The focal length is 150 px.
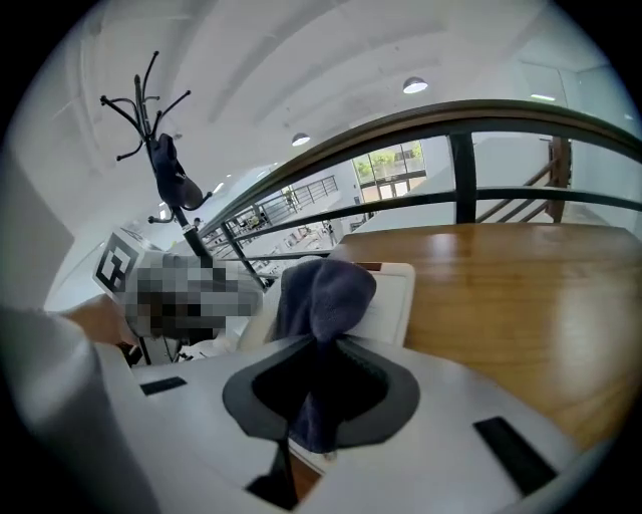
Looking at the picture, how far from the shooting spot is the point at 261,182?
23.00 inches

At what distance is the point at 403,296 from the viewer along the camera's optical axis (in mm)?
134

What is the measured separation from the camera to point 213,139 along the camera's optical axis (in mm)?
3058

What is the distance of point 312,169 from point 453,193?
16.61 inches

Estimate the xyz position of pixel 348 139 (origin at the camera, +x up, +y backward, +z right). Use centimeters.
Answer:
(32.1, -33.6, 6.8)

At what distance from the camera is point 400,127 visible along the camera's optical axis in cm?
26.4

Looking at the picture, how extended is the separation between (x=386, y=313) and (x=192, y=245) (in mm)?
629

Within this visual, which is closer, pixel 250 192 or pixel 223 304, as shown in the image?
pixel 223 304

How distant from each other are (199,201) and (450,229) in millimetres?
827

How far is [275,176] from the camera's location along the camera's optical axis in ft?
1.722

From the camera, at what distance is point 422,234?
31.4cm

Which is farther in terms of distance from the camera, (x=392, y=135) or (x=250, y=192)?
(x=250, y=192)

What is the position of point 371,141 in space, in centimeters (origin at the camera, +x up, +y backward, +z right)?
(30.3, -31.7, 12.4)

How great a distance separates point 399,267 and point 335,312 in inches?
3.79

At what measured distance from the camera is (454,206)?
333 mm

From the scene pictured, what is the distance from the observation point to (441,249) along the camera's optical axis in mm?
248

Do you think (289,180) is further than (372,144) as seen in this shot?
Yes

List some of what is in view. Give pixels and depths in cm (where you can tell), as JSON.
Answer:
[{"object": "telephone", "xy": [394, 300], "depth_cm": 13.5}, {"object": "cloth", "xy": [323, 290]}, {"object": "glossy varnished wood table", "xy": [522, 302]}]
